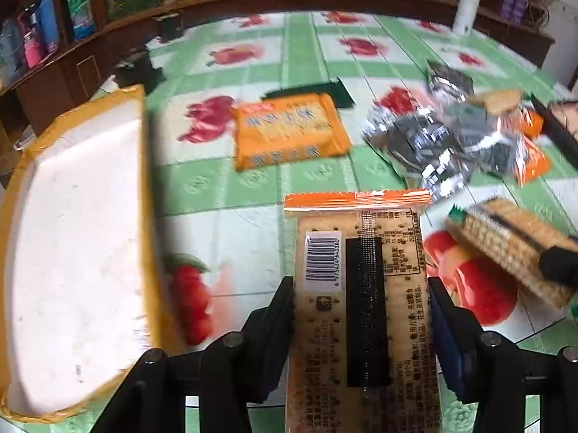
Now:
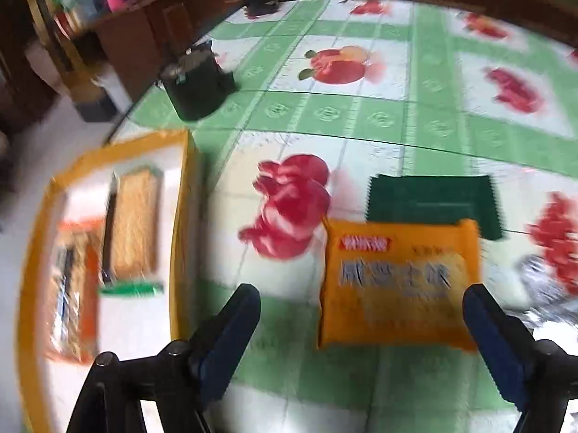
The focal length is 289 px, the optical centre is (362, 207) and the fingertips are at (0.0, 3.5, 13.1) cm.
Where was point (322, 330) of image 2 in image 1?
[238, 154]
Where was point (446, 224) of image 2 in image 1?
[309, 94]
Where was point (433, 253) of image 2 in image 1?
[301, 104]
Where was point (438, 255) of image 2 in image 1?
[304, 105]
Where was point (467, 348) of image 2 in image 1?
[339, 151]
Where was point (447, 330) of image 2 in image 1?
[318, 136]
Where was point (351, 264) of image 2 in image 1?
[250, 117]
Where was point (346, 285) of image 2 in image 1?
[249, 127]
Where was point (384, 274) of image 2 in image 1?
[272, 118]
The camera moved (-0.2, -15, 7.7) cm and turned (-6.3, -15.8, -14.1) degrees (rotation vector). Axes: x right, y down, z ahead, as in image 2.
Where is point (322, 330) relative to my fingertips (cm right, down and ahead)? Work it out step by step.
Match in image 1: (238, 154)
Lens distortion: too large to triangulate
Depth ≈ 14.5 cm
Right of the camera ≈ -2.2 cm
Down from the camera ≈ 6.7 cm
Offset = (right, down, depth) - fingertips = (-2.2, 6.7, 14.5) - (0.0, 3.5, 13.1) = (-2.2, 3.2, 1.4) cm
Between the fingers? no
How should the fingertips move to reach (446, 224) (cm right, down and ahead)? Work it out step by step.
Match in image 1: (309, 94)
Lens distortion: small
Without the rotation = (309, 94) rotated by (6.3, 15.8, 14.1) degrees = (423, 55)
Parallax in y = 55 - 224 = -169 px
Pixels from centre = 55 - 207 = -152 px
Depth = (focal length × move down - pixels from centre × move ahead) / parallax = (289 × (-15) - (-152) × 7.7) / (-169) = (-4335 - (-1170.4)) / (-169) = -3164.6 / (-169) = 18.7 cm
Right of the camera ≈ 5.7 cm
Down from the camera ≈ 1.2 cm
Offset = (right, down, depth) - fingertips = (5.7, 1.2, 18.7) - (0.0, 3.5, 13.1) = (5.7, -2.3, 5.6) cm
Between the fingers? no
